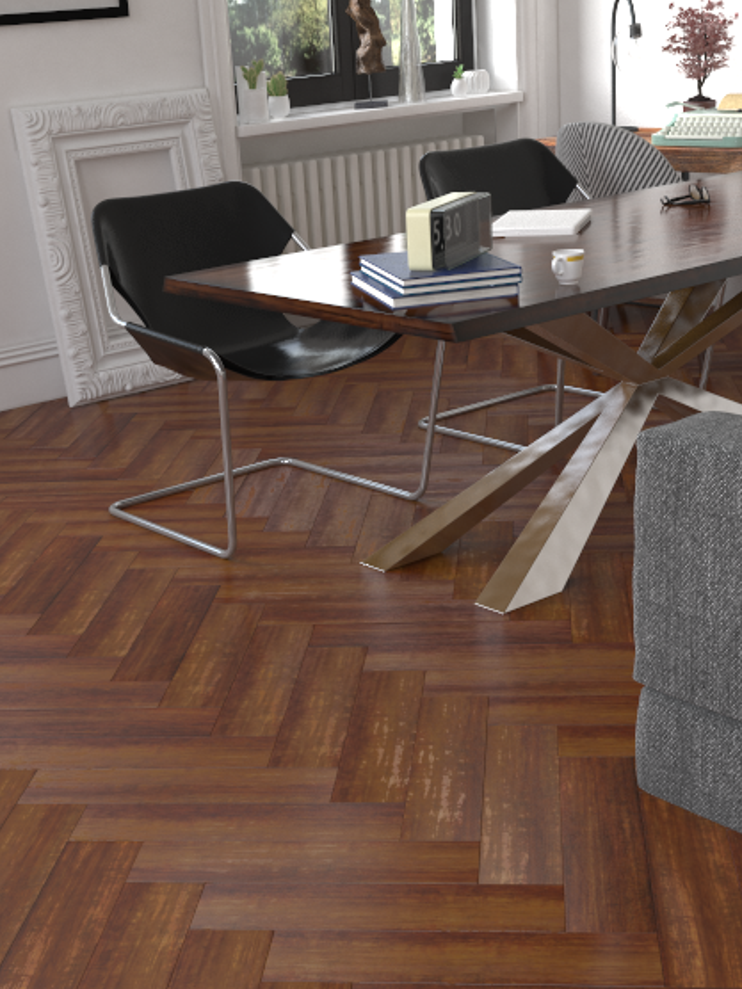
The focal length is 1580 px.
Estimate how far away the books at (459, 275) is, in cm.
328.9
